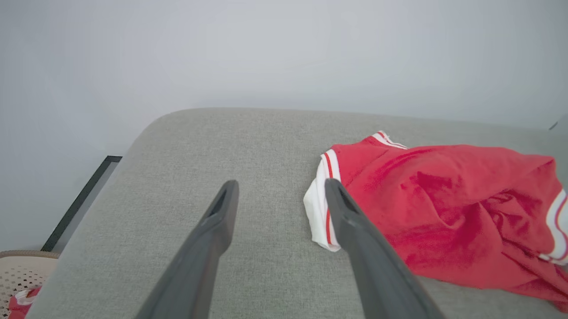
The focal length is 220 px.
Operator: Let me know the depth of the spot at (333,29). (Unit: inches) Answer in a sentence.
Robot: Its depth is about 16.0 in.
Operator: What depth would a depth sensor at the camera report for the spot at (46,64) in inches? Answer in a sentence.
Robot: The depth is 18.1 in.
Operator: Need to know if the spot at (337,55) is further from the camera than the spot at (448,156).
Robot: yes
